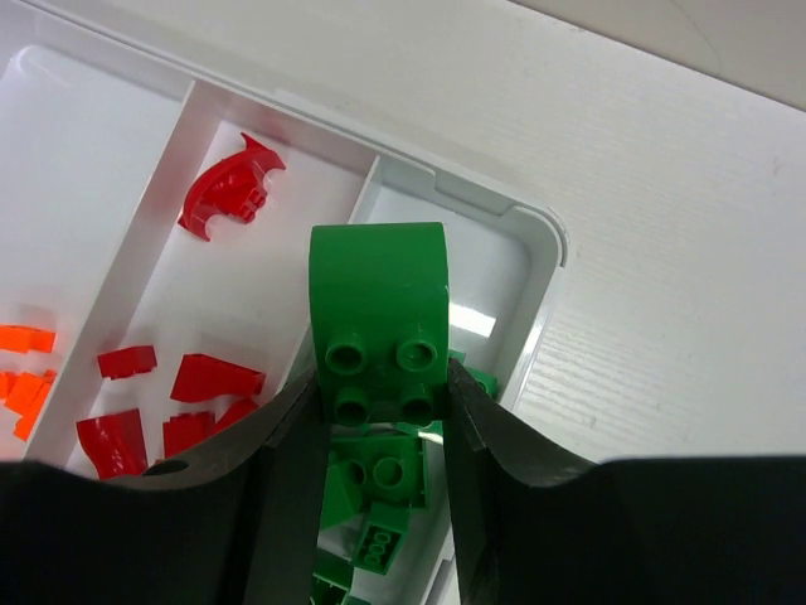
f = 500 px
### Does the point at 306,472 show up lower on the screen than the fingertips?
yes

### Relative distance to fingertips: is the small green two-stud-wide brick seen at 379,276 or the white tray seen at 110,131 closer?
small green two-stud-wide brick

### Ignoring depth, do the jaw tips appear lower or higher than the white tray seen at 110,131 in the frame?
lower

